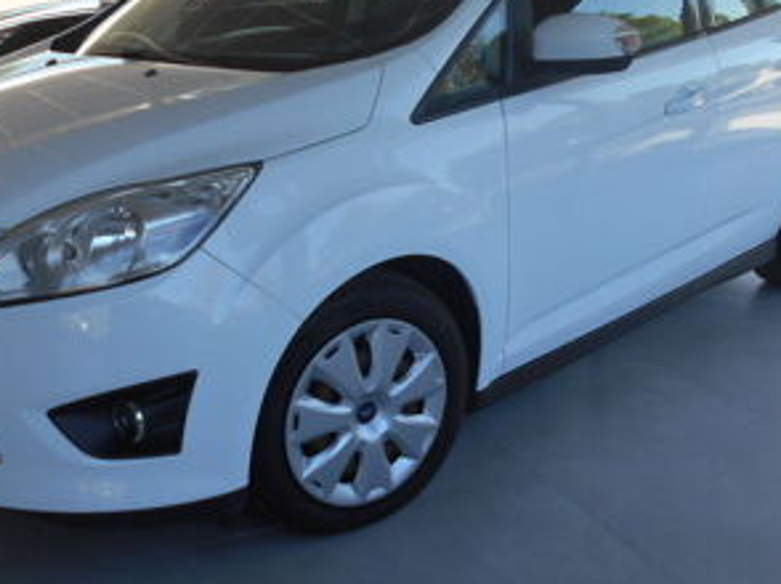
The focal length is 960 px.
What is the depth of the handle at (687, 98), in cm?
270.9
